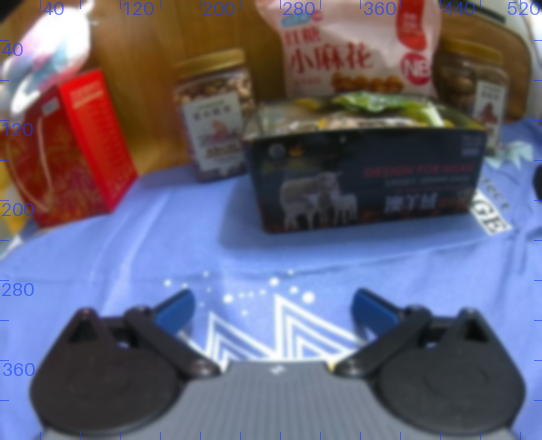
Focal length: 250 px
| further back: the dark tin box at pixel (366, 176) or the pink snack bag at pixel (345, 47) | The pink snack bag. |
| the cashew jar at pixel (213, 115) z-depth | 25.2cm. |
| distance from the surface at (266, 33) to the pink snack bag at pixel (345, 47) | 11.8cm. |
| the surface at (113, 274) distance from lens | 19.1cm. |
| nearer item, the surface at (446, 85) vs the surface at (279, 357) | The surface at (279, 357). |
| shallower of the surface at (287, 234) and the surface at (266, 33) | The surface at (287, 234). |
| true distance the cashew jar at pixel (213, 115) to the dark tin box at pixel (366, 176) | 18.0cm. |
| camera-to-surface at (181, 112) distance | 24.8cm. |
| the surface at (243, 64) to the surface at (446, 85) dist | 27.7cm. |
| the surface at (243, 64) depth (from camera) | 24.8cm. |
